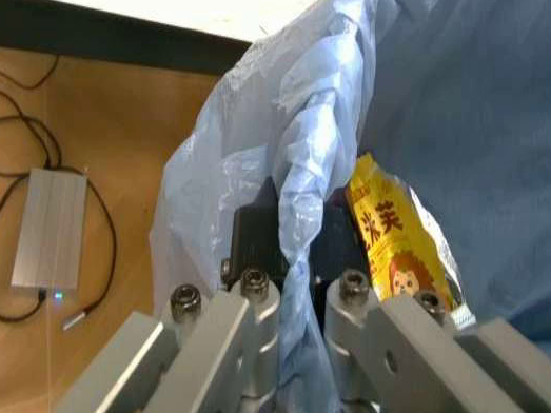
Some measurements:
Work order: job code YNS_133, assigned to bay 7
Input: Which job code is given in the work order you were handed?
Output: The job code is YNS_133.
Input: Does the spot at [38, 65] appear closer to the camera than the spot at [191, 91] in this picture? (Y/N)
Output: Y
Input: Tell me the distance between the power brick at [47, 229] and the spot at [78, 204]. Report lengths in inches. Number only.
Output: 3
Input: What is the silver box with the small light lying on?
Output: A brown surface
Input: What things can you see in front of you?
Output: I can see a translucent plastic bag, a yellow snack packet, a silver box with a small blue light, black cables, a blue surface and my gripper.
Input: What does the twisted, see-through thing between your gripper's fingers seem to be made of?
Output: Thin plastic film
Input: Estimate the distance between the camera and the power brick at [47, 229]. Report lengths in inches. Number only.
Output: 31
